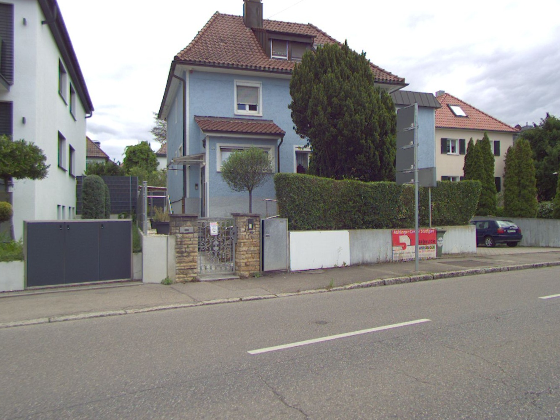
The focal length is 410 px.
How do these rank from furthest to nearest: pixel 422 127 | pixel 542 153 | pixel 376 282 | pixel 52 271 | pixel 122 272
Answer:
pixel 542 153 > pixel 422 127 > pixel 376 282 > pixel 122 272 > pixel 52 271

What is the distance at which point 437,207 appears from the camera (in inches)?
595

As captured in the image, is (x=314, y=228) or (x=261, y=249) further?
(x=314, y=228)

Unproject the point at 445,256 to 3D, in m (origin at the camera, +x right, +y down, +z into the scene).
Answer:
(5.07, 1.37, 13.23)

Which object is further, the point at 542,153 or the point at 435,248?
the point at 542,153

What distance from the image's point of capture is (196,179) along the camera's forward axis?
57.6 feet

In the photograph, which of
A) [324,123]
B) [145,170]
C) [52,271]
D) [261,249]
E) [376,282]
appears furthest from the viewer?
[145,170]

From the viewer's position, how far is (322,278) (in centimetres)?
918

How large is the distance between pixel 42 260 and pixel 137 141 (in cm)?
5011

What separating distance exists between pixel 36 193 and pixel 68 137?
6.94 metres

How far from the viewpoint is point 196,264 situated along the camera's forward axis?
33.7 feet

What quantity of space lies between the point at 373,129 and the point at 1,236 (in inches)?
434

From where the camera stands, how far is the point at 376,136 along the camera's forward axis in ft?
47.9

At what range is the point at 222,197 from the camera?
649 inches

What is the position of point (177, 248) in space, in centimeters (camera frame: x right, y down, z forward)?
(-220, 80, 871)

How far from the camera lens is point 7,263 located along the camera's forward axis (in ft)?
24.1

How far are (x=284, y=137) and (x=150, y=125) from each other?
53.7 m

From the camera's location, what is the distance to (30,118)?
11017 mm

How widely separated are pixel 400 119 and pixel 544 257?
6.94m

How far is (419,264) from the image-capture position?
1125 centimetres

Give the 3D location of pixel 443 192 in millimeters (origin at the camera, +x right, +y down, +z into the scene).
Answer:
(5829, -616, 15267)

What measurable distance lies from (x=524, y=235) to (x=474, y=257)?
1152 centimetres

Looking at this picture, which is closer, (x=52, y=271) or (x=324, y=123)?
(x=52, y=271)
